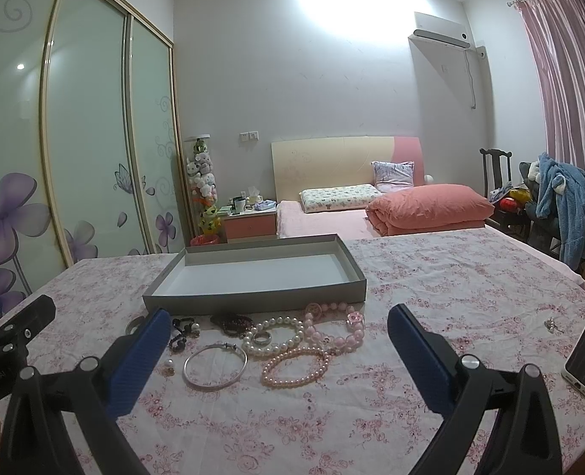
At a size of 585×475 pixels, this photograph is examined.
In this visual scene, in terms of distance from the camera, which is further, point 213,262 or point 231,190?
point 231,190

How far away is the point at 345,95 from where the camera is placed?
7.186 ft

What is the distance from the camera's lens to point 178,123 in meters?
2.178

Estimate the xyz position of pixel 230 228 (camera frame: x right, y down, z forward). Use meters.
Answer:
(-0.523, -0.076, 2.184)

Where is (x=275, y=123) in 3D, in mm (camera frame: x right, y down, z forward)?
(-153, -1060, 2251)

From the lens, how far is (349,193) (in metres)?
2.086

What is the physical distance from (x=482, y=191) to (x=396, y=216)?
7.234 feet

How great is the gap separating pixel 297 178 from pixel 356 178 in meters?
0.558

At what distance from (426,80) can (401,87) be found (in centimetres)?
36.9

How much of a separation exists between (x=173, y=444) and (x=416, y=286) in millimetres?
379

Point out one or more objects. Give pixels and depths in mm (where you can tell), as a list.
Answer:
- shallow grey box [256,271]: 477 mm
- single pearl earring [169,364]: 247 mm
- thin silver bangle [214,367]
- worktop [429,281]: 378 mm
- bed [324,218]: 1838 mm
- small metallic trinket [551,325]

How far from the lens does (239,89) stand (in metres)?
2.133

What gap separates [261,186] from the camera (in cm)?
241.9

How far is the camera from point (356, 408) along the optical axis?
7.46 inches

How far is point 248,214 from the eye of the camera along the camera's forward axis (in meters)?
2.151

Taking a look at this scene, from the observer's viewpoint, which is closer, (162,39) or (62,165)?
(62,165)

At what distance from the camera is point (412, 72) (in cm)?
211.3

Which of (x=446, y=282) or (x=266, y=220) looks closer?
(x=446, y=282)
